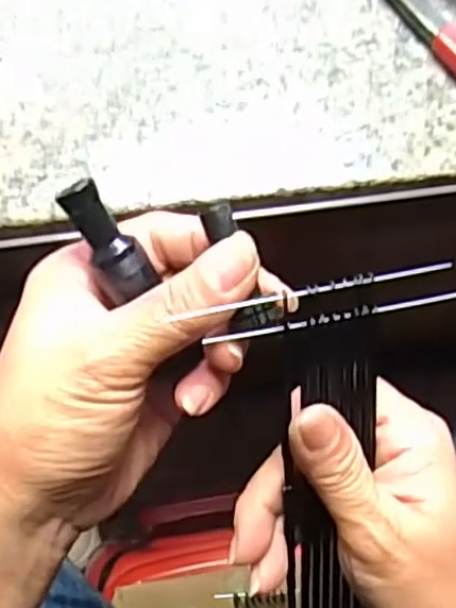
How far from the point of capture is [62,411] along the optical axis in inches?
8.20

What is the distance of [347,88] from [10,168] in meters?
0.151

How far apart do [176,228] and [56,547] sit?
0.115 meters

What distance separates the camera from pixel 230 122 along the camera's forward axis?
331mm

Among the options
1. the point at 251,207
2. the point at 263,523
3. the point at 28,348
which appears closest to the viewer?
the point at 28,348

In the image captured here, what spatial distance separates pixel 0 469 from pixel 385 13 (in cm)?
26.4

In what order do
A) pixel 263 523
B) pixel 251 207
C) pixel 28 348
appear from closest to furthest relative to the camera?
pixel 28 348 → pixel 263 523 → pixel 251 207

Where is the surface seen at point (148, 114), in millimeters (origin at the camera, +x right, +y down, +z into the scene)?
(-34, -81, 331)

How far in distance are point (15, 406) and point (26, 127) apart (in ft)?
0.510

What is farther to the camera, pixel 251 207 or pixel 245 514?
pixel 251 207

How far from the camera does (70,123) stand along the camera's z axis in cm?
32.7

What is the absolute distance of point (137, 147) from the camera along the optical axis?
32.7 centimetres

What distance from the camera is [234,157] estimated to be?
327mm

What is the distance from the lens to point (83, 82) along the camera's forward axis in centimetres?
33.3

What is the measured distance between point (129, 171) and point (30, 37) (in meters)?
0.074

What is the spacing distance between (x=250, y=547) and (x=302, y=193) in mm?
156

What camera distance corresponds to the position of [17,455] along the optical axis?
0.695 ft

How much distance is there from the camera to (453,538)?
23.4cm

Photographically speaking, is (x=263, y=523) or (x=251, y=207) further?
(x=251, y=207)

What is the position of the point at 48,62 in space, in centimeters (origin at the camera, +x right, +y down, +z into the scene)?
(-7.8, -10.3, 33.5)

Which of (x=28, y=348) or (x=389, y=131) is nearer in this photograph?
(x=28, y=348)

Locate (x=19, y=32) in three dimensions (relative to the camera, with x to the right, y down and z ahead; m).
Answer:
(-0.090, -0.116, 0.339)

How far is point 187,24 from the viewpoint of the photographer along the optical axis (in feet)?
1.121
